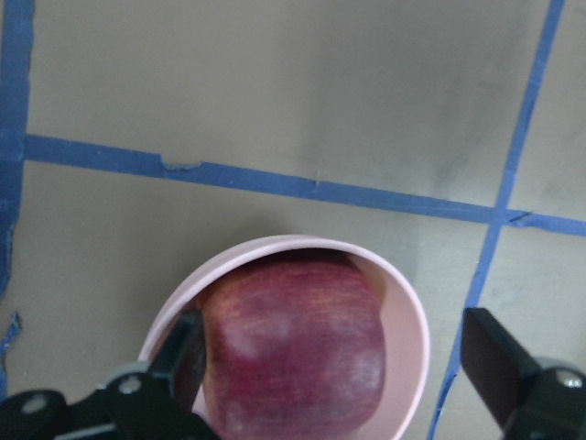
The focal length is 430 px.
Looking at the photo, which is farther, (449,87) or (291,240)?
(449,87)

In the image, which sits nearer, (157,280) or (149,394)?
(149,394)

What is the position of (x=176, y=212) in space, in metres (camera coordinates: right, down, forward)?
(-0.054, -0.003, 0.185)

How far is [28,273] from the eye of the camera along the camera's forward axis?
0.171 metres

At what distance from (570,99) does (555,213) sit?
2.65 inches

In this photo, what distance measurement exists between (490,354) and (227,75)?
14.1 centimetres

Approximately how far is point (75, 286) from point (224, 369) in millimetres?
79

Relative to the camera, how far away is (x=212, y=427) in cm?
15.6

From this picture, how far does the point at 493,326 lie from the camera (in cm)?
12.9

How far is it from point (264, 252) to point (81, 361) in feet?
0.329

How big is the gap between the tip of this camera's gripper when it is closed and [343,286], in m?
0.014

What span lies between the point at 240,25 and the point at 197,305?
11.4 centimetres

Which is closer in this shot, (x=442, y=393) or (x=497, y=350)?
(x=497, y=350)

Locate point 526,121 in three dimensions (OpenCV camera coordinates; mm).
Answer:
(126, -54, 238)

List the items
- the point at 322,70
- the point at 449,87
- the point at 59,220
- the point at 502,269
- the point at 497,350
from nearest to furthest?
the point at 497,350
the point at 59,220
the point at 322,70
the point at 449,87
the point at 502,269

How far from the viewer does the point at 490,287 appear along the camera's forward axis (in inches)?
10.20

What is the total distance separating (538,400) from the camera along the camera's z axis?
0.093 metres

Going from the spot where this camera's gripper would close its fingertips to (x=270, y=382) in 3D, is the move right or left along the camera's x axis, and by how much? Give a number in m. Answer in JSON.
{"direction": "left", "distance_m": 0.022}

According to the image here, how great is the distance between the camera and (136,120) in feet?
0.561

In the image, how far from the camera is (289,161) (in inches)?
7.75

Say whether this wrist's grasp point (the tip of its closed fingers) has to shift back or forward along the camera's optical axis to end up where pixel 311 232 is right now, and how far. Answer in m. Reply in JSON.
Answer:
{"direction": "forward", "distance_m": 0.050}

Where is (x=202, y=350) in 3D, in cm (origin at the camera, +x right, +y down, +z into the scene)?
(-3.2, 4.4, 14.2)

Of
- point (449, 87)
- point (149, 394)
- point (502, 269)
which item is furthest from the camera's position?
point (502, 269)

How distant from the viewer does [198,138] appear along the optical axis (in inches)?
7.11

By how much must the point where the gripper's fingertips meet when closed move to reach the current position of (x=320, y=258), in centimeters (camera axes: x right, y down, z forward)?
(-0.4, -2.3, 0.6)

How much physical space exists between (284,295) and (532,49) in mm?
190

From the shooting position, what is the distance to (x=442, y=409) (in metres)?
0.271
